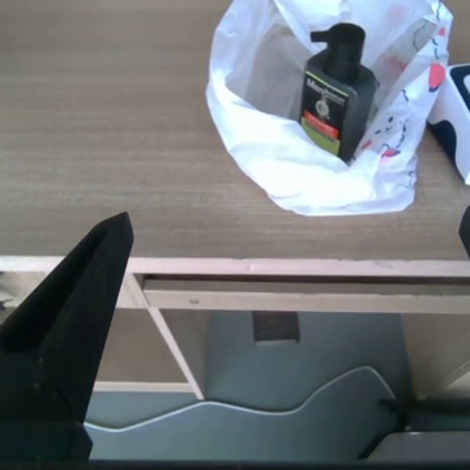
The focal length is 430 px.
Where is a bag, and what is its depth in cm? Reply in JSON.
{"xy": [261, 47], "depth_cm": 47.8}
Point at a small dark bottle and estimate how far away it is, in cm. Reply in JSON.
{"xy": [340, 82], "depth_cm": 36.4}
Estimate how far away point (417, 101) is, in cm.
40.4
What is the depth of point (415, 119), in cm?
40.1
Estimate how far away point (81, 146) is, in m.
0.45
